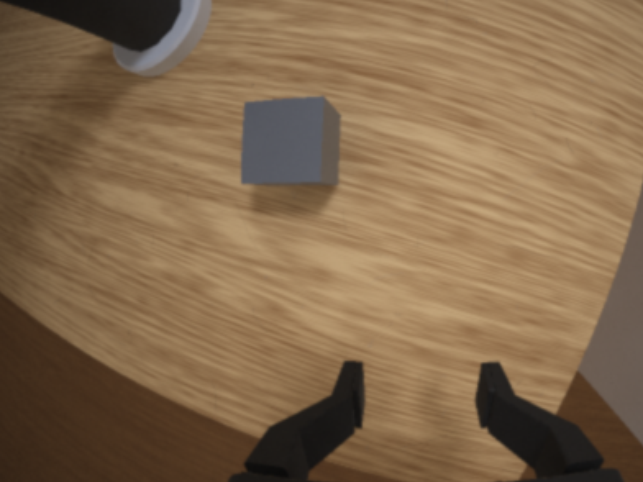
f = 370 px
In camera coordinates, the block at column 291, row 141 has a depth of 0.193 m.
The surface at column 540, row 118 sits 0.198 m from the camera.
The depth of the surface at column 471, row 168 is 0.213 m.
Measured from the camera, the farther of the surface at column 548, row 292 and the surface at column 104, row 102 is the surface at column 104, row 102.
